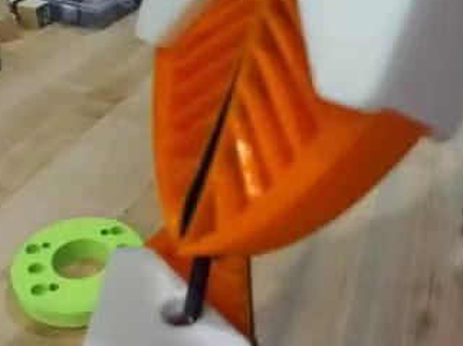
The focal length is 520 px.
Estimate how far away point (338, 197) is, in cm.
12.5
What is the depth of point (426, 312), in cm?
36.3
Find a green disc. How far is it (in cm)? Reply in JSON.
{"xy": [63, 253], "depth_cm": 36.4}
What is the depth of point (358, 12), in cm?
10.3
